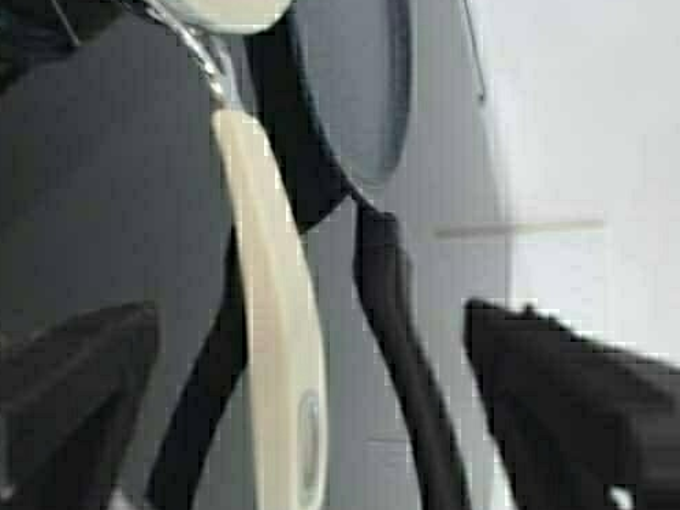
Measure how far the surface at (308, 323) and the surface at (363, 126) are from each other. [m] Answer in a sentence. The distance is about 0.254 m.
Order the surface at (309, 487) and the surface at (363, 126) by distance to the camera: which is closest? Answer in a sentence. That's the surface at (309, 487).
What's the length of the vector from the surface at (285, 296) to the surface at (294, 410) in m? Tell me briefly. Roughly 0.029 m in a straight line.
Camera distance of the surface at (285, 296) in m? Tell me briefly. About 0.231 m.
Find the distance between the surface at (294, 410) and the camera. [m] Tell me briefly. Maybe 0.224 m.
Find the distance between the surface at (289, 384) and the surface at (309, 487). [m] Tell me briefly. About 0.029 m, straight-line.
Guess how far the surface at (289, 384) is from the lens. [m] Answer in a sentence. I'd say 0.225 m.
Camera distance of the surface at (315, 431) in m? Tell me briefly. 0.238 m from the camera.
